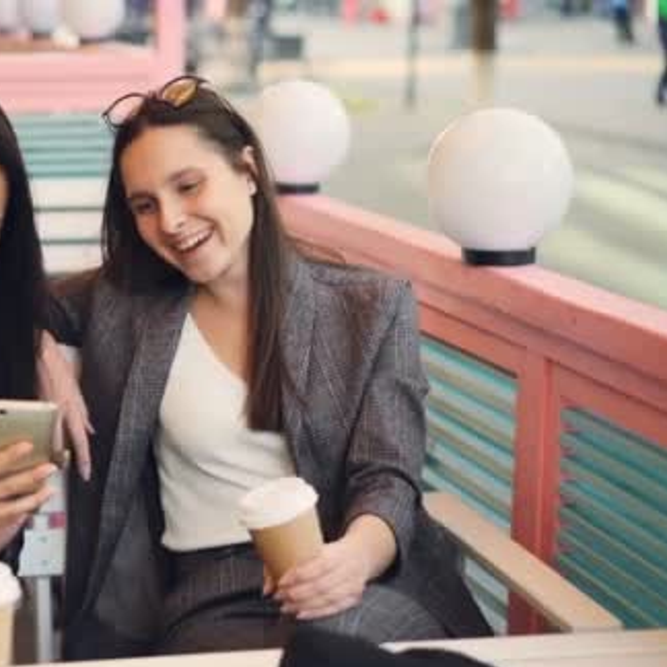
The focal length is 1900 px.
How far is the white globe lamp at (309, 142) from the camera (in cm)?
385.5
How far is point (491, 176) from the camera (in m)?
2.90
